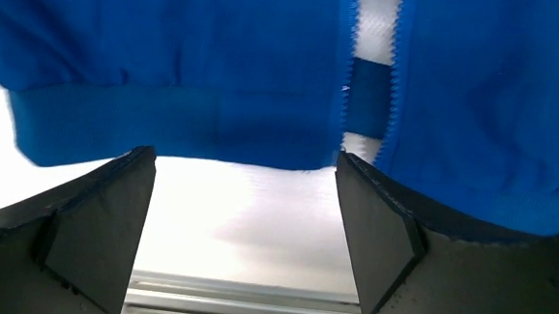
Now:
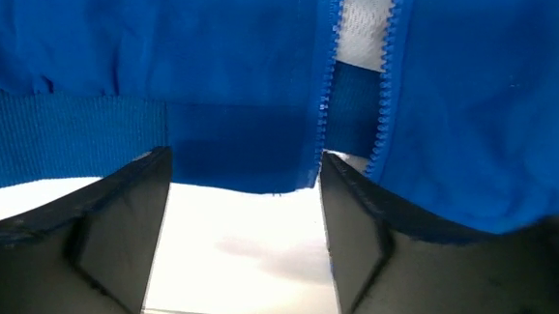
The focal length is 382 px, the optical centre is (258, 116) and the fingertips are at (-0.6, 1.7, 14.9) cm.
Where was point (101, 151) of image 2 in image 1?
[162, 132]
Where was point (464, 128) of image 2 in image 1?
[462, 112]
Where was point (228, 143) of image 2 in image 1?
[266, 125]
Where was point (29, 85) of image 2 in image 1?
[108, 77]
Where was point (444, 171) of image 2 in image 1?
[447, 149]
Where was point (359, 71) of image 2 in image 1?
[373, 65]
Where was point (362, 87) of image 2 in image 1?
[376, 78]
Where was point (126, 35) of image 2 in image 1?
[187, 35]
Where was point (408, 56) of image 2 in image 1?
[413, 51]
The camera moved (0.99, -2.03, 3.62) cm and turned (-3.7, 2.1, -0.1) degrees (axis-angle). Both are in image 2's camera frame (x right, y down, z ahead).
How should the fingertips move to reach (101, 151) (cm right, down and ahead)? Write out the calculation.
In image 1: (162, 132)
Lens distortion: small
Without the rotation = (162, 132) rotated by (3.7, -2.1, 0.1) degrees = (147, 107)
Shift in x = 147 - 101 = 46 px
Pixels from centre = 147 - 258 = -111 px
Depth = (focal length * move right - pixels from centre * move ahead) / shift = (382 * 0.99 - (-111) * 3.62) / 46 = (378.18 - (-401.82)) / 46 = 780 / 46 = 17.0 cm
Right of the camera = (x - centre x) * depth / focal length = (101 - 258) * 17.0 / 382 = -7.0 cm
Down from the camera = (y - centre y) * depth / focal length = (151 - 116) * 17.0 / 382 = 1.6 cm
Offset = (right, down, depth) - fingertips = (-7.0, 1.6, 17.0) - (-0.6, 1.7, 14.9) = (-6.4, -0.1, 2.1) cm
If I closed now, would that point be between the fingertips? no
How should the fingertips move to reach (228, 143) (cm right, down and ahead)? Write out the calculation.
In image 1: (266, 125)
Lens distortion: small
Without the rotation = (266, 125) rotated by (3.7, -2.1, 0.1) degrees = (252, 100)
Shift in y = 100 - 143 = -43 px
Pixels from centre = 100 - 116 = -16 px
Depth = (focal length * move down - pixels from centre * move ahead) / shift = (382 * (-2.03) - (-16) * 3.62) / (-43) = (-775.46 - (-57.92)) / (-43) = -717.54 / (-43) = 16.7 cm
Right of the camera = (x - centre x) * depth / focal length = (228 - 258) * 16.7 / 382 = -1.3 cm
Down from the camera = (y - centre y) * depth / focal length = (143 - 116) * 16.7 / 382 = 1.2 cm
Offset = (right, down, depth) - fingertips = (-1.3, 1.2, 16.7) - (-0.6, 1.7, 14.9) = (-0.7, -0.5, 1.8) cm
If I closed now, would that point be between the fingertips? maybe
